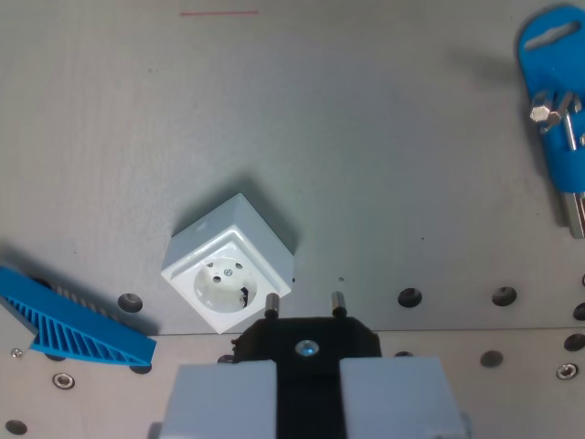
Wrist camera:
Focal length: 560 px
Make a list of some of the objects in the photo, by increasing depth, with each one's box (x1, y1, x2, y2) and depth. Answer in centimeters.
- blue plastic holder: [517, 6, 585, 193], 33.1 cm
- white power socket: [162, 194, 293, 333], 36.2 cm
- blue plastic holder: [0, 268, 156, 366], 38.9 cm

